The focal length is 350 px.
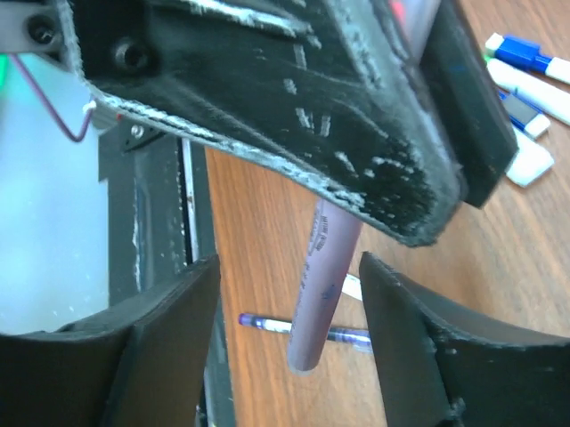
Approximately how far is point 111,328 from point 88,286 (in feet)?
1.25

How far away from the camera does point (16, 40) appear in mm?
74

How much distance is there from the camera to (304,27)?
4.7cm

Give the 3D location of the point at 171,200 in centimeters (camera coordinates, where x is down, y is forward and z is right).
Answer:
(-1.9, 36.1, -12.4)

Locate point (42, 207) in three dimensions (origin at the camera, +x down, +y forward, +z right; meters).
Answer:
(-0.016, 0.481, -0.347)

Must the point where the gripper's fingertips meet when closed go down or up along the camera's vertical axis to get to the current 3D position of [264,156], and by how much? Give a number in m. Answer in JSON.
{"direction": "up", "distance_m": 0.029}

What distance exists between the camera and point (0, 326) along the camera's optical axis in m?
0.47

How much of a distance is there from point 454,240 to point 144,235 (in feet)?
0.97

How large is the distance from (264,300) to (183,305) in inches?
7.58

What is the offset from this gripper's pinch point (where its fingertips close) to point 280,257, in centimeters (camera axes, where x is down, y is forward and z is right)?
(1.4, 13.8, -0.8)

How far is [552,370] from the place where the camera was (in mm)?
44

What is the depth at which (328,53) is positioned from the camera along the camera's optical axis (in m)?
0.05

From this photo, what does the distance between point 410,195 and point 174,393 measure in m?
0.08

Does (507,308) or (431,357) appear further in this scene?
(507,308)

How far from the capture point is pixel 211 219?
336 millimetres

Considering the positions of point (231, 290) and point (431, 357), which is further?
point (231, 290)

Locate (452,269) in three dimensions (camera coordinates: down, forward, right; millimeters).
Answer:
(32, 224, 103)

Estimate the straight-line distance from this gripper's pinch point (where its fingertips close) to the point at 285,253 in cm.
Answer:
13.8

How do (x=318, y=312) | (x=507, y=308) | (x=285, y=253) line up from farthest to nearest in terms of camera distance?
(x=285, y=253) → (x=507, y=308) → (x=318, y=312)

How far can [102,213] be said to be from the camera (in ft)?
1.34

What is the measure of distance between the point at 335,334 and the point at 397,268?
0.210ft

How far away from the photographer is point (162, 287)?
0.10 meters

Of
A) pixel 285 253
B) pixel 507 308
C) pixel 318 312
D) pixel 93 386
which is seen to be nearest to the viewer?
pixel 93 386

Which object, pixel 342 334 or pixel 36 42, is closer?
pixel 36 42

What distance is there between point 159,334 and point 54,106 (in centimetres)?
58.4

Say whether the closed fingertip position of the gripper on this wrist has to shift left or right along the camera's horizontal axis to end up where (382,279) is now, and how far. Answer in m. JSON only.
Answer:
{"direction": "right", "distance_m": 0.031}

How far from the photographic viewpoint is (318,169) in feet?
0.18
